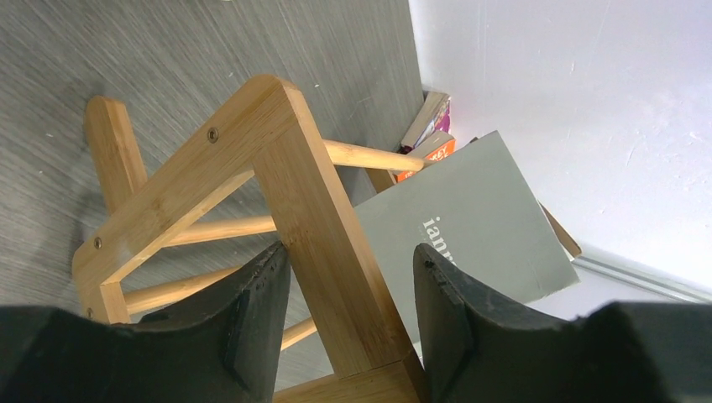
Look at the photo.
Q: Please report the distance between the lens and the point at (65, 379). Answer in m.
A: Approximately 0.037 metres.
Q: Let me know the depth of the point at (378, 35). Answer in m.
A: Approximately 0.455 metres.
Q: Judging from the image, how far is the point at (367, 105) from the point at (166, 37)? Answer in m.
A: Approximately 0.283 metres.
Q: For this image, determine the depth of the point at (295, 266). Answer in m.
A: Approximately 0.133 metres.
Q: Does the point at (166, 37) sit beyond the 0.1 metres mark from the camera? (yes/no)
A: Yes.
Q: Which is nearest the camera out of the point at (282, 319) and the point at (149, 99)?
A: The point at (282, 319).
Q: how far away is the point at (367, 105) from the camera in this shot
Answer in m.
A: Approximately 0.486 metres.
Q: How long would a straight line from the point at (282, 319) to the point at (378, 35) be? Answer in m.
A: Approximately 0.418 metres.
